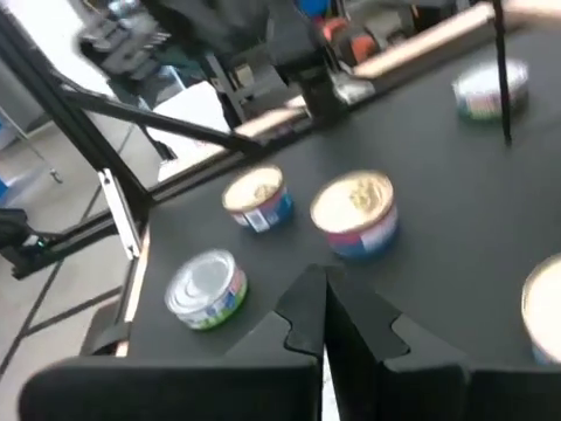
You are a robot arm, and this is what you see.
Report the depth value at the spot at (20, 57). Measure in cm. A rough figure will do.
roughly 51 cm
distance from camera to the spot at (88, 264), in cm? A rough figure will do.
roughly 261 cm
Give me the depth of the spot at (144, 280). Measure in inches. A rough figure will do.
roughly 20 in
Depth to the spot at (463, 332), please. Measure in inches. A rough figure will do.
roughly 11 in
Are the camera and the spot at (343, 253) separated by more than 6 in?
yep
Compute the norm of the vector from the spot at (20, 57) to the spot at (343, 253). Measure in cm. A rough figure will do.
roughly 50 cm
